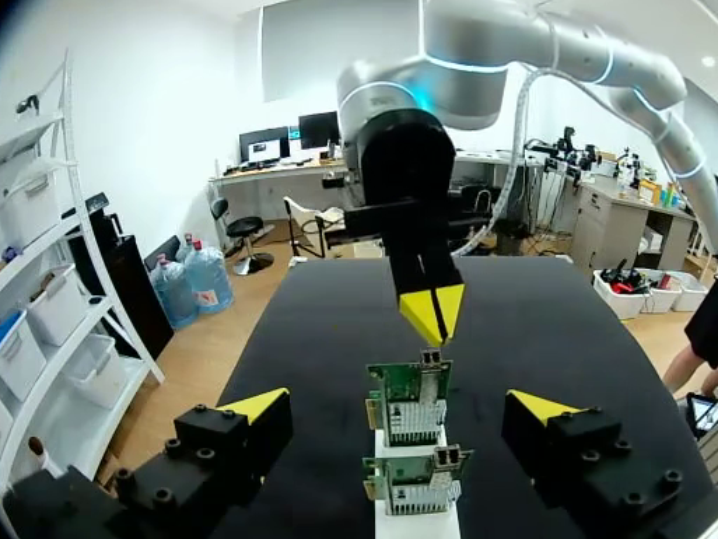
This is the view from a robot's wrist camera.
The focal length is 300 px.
Depth difference? point <280, 276> vs. point <209, 342>. Reply in plain English. Relative to point <209, 342>, point <280, 276> is further back by 0.64 m.
For this image, is the camera closer to point <552, 156> or not, when compared with point <624, 189>? nope
Let me know whether point <515, 322> is farther from the camera than 0.2 m. yep
What depth would a depth sensor at the camera report for point <388, 485>? Reply in plain English. The z-distance from the camera to point <388, 485> is 0.16 m.
Estimate depth: point <298, 94>. Reply in plain English. From the lens, point <298, 94> is about 2.58 m away.
How much is the distance from point <552, 156> to point <624, 189>? Reply in plain English. Straight-line distance, point <552, 156> to point <624, 189>: 0.76 m.
